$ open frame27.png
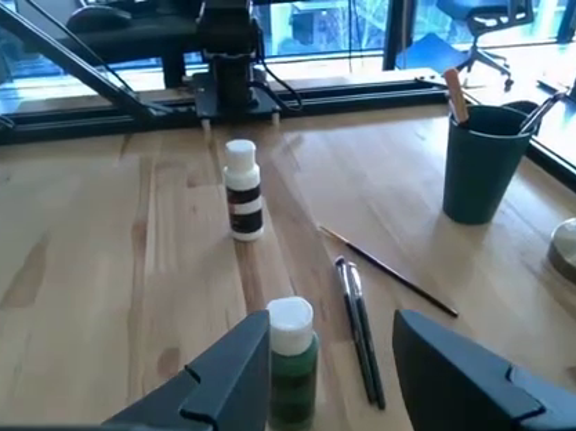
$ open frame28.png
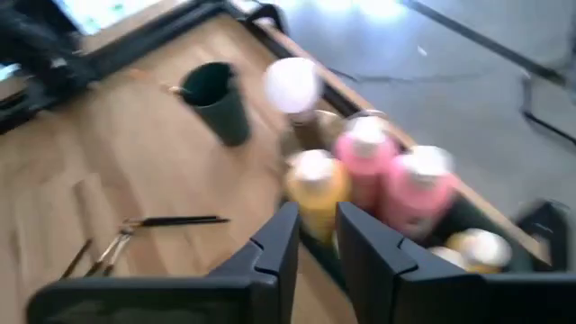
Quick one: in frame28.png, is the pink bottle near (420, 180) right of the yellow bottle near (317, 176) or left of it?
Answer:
Right.
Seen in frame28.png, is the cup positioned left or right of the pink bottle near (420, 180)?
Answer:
Left.
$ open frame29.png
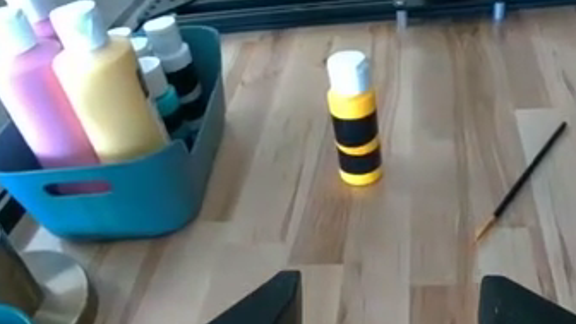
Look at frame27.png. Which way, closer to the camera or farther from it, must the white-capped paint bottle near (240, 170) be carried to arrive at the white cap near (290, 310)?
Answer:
Closer.
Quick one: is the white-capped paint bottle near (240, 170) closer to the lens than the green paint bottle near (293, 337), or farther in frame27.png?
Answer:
Farther.
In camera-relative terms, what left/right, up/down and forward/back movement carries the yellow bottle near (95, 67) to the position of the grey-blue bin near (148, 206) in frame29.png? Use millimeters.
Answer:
Right by 14 millimeters, then down by 84 millimeters, then forward by 54 millimeters.
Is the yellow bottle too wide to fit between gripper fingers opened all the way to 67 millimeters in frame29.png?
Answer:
No.
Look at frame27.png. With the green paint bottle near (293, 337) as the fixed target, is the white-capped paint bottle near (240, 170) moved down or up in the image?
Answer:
Down.
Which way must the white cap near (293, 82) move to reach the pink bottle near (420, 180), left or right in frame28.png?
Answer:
Right.
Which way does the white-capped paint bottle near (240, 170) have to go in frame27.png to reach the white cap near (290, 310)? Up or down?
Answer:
Down.
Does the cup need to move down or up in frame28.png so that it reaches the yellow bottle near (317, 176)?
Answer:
Down.
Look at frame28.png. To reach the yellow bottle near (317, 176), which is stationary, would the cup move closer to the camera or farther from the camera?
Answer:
Closer.
